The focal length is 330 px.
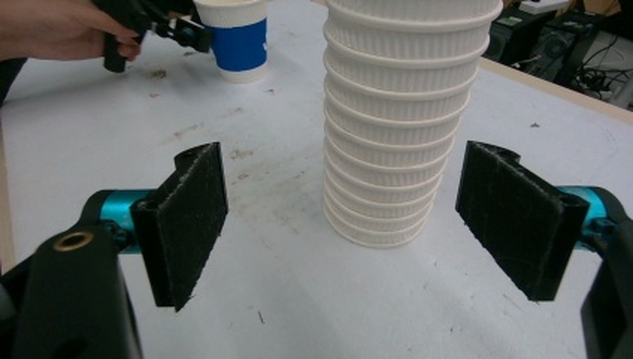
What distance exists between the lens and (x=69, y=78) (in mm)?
413

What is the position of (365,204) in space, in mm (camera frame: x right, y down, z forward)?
(30, 15, 197)

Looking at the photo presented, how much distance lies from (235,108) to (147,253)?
0.304m

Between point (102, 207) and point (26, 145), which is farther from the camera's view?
point (26, 145)

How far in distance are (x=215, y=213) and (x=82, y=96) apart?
38.8cm

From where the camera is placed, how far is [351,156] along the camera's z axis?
0.596 feet

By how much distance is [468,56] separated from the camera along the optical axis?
0.136 m

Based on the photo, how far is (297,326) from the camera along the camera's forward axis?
187 mm

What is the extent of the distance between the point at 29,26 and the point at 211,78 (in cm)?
17.4

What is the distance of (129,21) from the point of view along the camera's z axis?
1.048ft

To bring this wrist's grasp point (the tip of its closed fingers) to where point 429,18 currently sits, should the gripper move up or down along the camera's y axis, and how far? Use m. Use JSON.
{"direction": "up", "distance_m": 0.067}

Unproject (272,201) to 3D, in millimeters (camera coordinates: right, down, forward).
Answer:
(-34, 17, 256)

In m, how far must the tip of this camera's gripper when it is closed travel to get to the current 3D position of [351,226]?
0.109

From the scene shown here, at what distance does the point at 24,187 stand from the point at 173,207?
290 millimetres

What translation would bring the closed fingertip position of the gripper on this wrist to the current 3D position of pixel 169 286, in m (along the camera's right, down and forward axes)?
(-0.042, 0.018, -0.039)

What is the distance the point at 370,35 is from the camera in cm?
13.2

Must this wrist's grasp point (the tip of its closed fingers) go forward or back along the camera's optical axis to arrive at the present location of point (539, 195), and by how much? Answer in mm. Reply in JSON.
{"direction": "back", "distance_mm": 37}

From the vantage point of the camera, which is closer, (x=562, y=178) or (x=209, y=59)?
(x=562, y=178)

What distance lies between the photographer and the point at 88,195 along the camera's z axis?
10.39 inches

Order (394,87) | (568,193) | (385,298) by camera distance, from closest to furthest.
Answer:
(568,193), (394,87), (385,298)

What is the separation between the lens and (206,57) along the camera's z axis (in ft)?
1.484

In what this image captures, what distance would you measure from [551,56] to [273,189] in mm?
1667

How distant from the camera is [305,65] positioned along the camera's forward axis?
430 mm

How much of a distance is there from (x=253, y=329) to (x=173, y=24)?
325 mm

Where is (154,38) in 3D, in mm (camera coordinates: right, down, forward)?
(-253, -221, 506)

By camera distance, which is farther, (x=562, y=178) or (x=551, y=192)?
(x=562, y=178)

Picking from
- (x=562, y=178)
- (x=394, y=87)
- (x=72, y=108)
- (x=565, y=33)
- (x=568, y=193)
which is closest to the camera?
(x=568, y=193)
